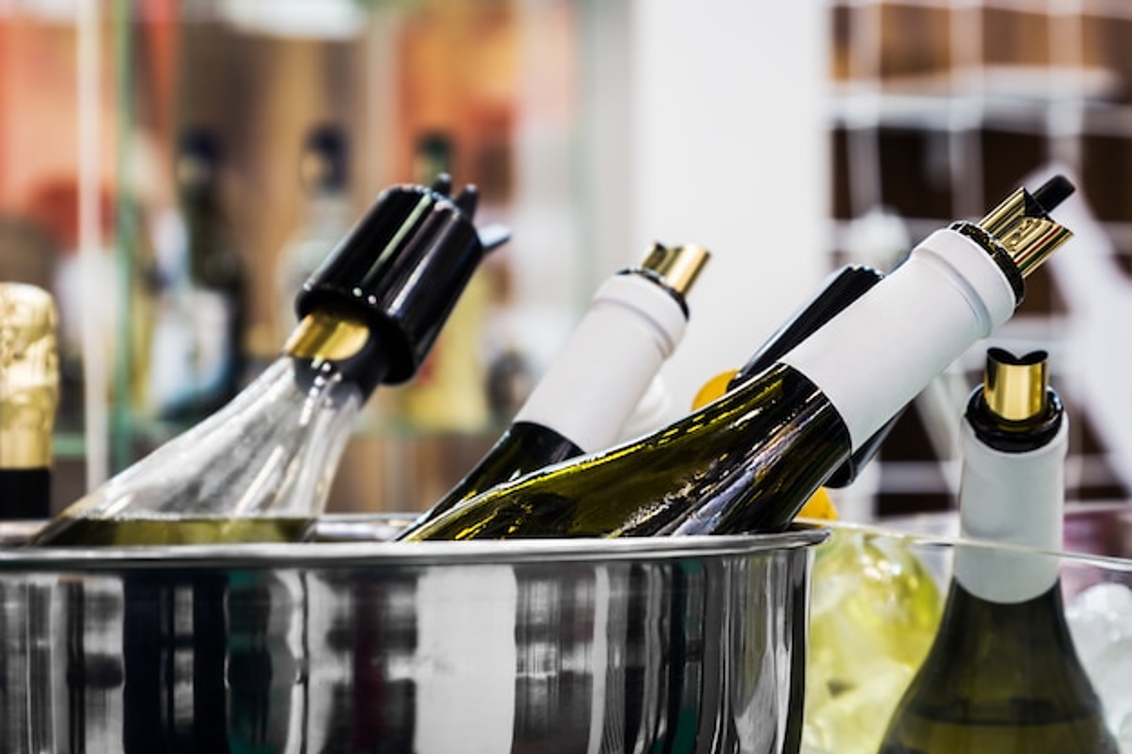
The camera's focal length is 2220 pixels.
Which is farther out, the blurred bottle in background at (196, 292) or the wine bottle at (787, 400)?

the blurred bottle in background

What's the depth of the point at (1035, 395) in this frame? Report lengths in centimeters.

63.1 cm

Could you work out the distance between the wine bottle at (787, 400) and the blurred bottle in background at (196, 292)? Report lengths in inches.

71.4 in

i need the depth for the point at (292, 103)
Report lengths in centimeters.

254.2 cm

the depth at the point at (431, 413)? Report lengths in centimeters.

238.5 cm

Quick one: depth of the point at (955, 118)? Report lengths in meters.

3.139 m

